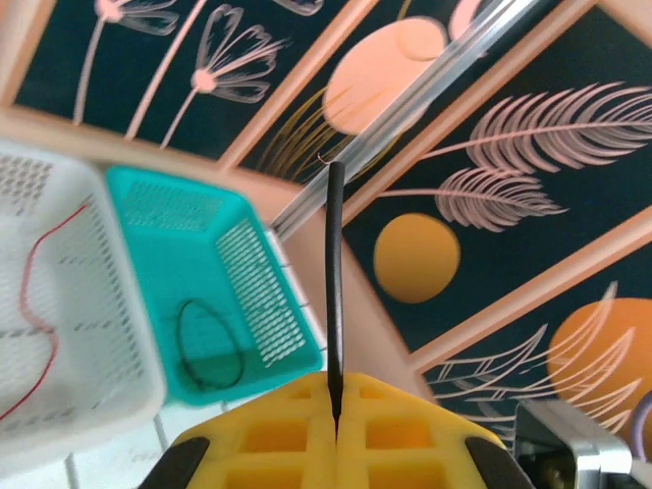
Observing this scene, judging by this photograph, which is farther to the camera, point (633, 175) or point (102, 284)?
point (633, 175)

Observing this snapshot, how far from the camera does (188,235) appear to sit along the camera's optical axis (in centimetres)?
71.4

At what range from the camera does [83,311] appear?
0.471 metres

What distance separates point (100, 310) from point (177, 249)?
0.768ft

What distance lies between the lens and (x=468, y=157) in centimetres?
75.0

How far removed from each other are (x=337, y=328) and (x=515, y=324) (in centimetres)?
68.9

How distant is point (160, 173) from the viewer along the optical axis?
0.608m

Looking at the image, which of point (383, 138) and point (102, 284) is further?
point (383, 138)

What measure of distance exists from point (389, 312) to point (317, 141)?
37.7cm

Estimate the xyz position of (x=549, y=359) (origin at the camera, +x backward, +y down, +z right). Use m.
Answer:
(-0.655, 0.184, 0.369)

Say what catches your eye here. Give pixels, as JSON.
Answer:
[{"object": "black cable", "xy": [333, 265]}]

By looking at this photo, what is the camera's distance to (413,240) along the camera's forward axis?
809mm

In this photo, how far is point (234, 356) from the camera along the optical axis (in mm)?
627

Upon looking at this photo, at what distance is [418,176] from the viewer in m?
0.809

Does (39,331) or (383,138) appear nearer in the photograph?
(39,331)

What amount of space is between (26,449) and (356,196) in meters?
0.711

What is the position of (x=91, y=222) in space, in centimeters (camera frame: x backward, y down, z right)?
(-49.5, -3.0, -28.8)

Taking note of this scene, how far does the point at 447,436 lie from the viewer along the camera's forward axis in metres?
0.065
